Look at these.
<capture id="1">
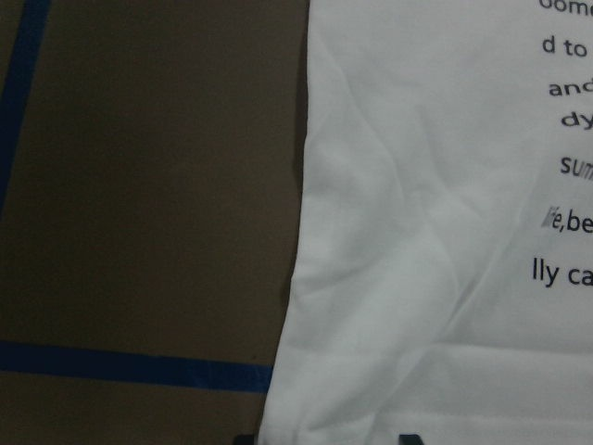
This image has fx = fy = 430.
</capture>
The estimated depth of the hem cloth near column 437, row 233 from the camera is 168 mm.
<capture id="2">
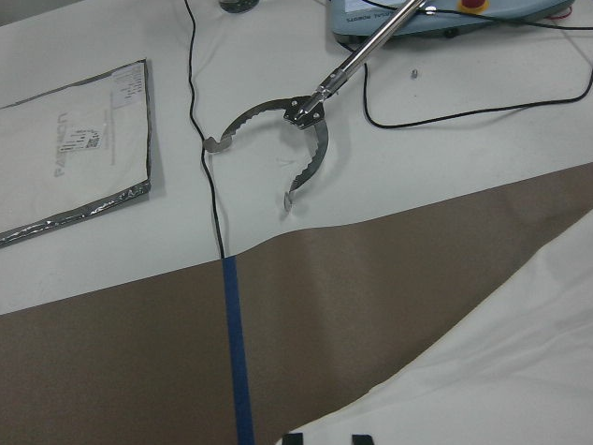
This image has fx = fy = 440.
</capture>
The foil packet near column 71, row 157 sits 574 mm from the camera.
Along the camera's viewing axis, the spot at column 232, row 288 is 306 mm out.
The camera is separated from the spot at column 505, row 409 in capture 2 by 235 mm.
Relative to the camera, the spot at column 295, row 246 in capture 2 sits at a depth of 311 mm.
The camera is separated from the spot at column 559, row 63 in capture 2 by 502 mm.
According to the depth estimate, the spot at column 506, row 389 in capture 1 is 165 mm from the camera.
